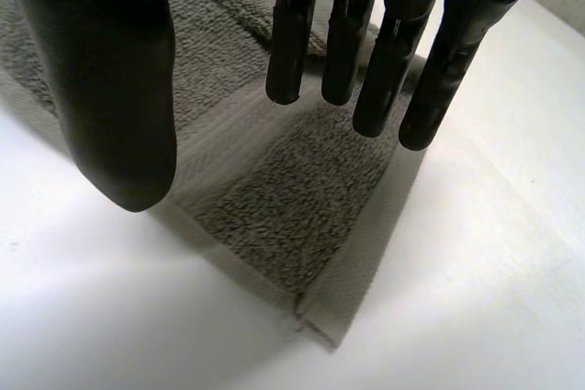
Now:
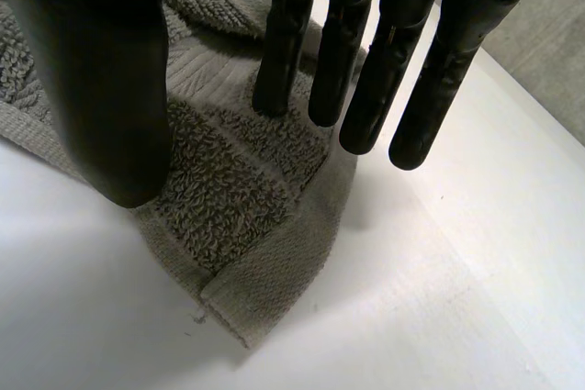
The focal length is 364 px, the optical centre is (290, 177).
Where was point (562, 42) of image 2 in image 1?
out of view
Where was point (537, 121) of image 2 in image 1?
out of view
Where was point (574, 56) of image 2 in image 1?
out of view
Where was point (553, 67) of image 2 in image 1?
out of view
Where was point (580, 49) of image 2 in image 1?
out of view
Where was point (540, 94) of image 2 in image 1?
out of view
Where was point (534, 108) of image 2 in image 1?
out of view
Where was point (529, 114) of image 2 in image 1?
out of view
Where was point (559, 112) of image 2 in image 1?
out of view
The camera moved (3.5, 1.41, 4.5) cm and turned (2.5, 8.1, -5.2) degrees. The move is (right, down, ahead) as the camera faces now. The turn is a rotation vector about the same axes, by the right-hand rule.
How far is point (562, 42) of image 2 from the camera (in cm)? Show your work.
In image 1: out of view, so can't triangulate
Depth by eye ≈ 58.7 cm
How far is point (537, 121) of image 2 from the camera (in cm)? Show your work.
In image 1: out of view, so can't triangulate
Depth by eye ≈ 49.5 cm
